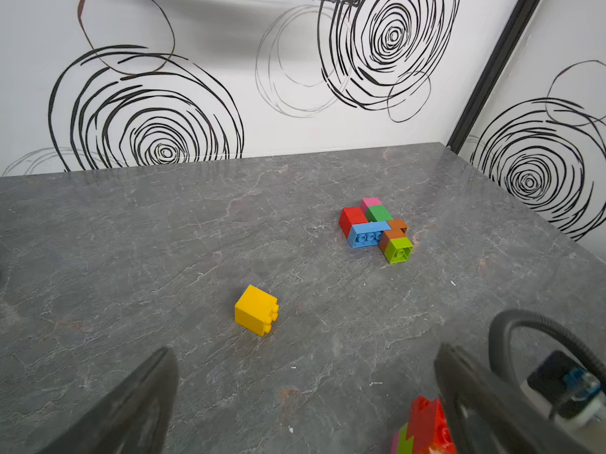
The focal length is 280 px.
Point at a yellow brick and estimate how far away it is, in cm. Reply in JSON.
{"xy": [254, 309], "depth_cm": 31.8}
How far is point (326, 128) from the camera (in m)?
0.65
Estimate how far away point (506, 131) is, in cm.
71.3
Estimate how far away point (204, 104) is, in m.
0.53
